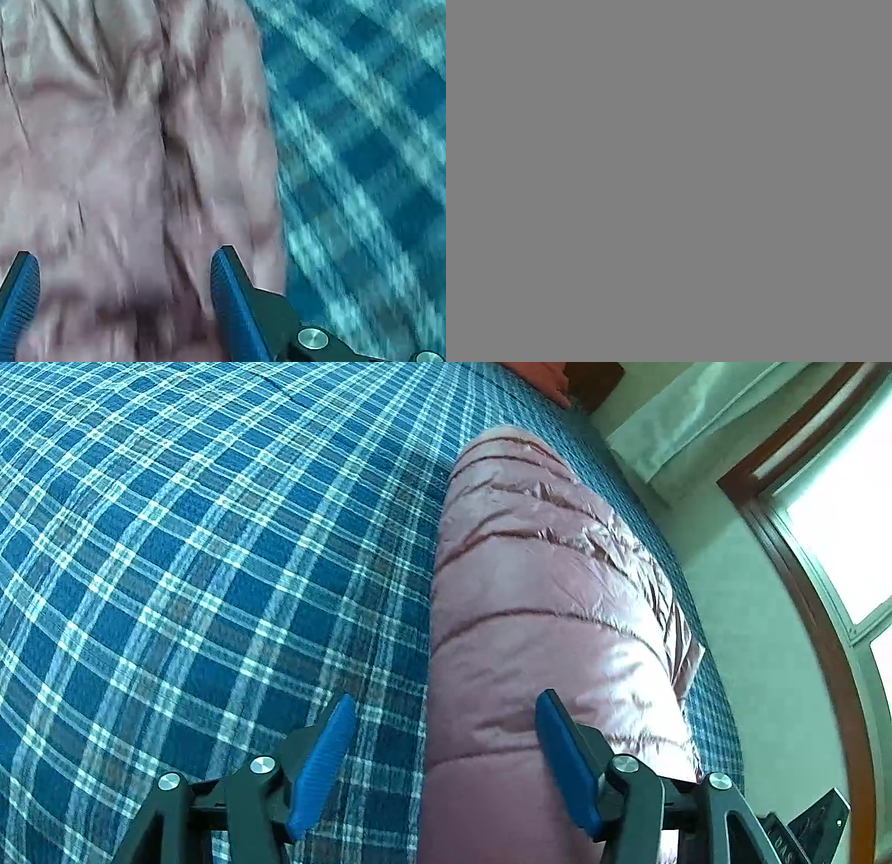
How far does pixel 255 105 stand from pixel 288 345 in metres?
0.120

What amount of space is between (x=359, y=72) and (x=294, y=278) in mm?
96

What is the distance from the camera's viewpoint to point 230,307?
0.330 ft

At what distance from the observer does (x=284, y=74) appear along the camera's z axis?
204mm

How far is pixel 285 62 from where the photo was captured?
0.207m

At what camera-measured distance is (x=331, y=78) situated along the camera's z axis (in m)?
0.189

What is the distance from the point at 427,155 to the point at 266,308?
0.098 metres

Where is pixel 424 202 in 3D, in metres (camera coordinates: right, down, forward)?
(0.076, 0.008, 0.144)

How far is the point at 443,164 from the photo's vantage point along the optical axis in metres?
0.145

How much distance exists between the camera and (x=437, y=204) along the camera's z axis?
0.141m

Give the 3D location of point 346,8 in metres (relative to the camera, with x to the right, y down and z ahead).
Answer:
(0.069, -0.088, 0.200)

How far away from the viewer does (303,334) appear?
84 mm

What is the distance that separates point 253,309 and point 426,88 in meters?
0.125

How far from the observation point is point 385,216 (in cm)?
15.0

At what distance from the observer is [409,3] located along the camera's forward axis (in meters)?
0.180

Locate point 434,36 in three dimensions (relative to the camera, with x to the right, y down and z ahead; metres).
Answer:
(0.100, -0.063, 0.167)
